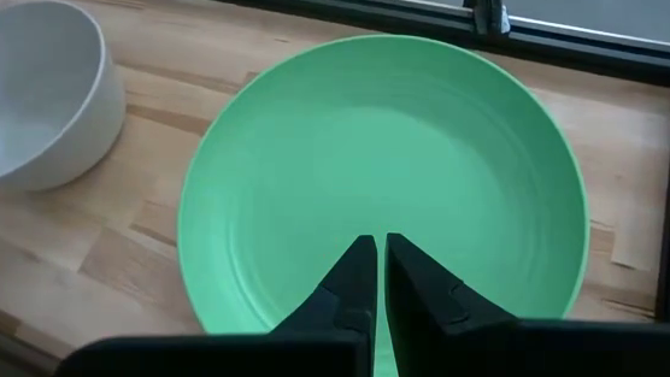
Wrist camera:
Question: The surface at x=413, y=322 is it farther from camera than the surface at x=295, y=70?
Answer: no

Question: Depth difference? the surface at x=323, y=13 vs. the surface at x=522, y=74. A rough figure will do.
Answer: 2 inches

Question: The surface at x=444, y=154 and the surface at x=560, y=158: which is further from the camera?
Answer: the surface at x=444, y=154

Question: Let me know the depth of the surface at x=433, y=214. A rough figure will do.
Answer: 11 inches

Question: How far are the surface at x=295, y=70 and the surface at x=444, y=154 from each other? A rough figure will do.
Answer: 5 inches

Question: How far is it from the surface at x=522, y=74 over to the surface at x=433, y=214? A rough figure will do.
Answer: 6 inches

